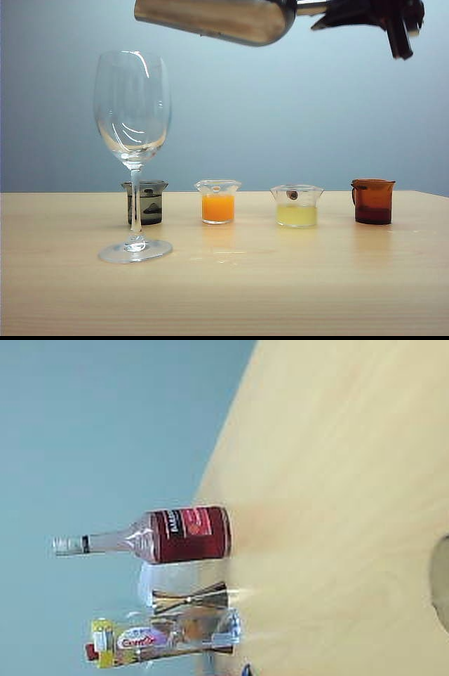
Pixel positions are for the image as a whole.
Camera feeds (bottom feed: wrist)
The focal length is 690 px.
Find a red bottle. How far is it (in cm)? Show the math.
Pixel: (161, 535)
Opposite edges: (53, 548), (229, 530)
Size in the image = sqrt((229 - 53)^2 + (548 - 530)^2) = 177 px
True size: about 28.9 cm
Distance = focal length * true size / size in the image = 690 * 28.9 / 177 = 112.7 cm
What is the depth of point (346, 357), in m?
0.637
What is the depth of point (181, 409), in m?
2.642
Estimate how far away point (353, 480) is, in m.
0.651
